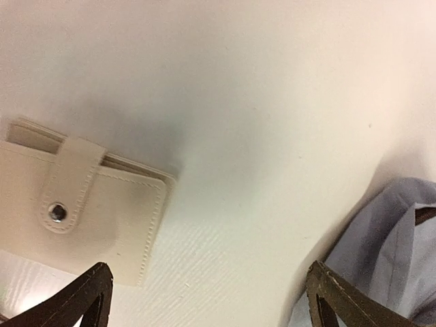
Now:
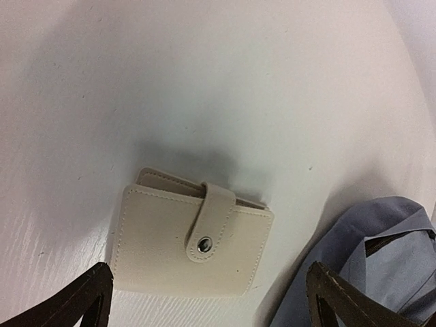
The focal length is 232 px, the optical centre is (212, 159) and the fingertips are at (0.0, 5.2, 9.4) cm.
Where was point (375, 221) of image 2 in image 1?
[418, 197]
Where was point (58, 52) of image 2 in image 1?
out of view
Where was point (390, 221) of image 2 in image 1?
[432, 199]
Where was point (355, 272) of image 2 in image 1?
[402, 241]
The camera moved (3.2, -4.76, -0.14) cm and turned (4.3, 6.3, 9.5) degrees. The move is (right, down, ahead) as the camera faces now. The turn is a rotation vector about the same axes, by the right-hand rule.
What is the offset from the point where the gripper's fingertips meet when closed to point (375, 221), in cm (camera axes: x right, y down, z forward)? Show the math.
In image 1: (418, 197)
Lens distortion: too large to triangulate
Depth by eye ≈ 19.5 cm
Right of the camera ≈ 17.0 cm
Down from the camera ≈ 6.4 cm
Offset = (right, down, depth) − fingertips = (17.0, 6.4, 19.5) − (0.0, 5.2, 9.4) = (17.0, 1.2, 10.1) cm
Would closing now pinch that exact spot? no
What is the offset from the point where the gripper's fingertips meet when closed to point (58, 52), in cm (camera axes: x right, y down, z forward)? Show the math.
In image 1: out of view, so can't triangulate
Depth by eye ≈ 10.3 cm
Right of the camera ≈ -8.8 cm
Down from the camera ≈ -6.1 cm
Offset = (right, down, depth) − fingertips = (-8.8, -6.1, 10.3) − (0.0, 5.2, 9.4) = (-8.8, -11.3, 0.9) cm
Would closing now pinch that exact spot? no
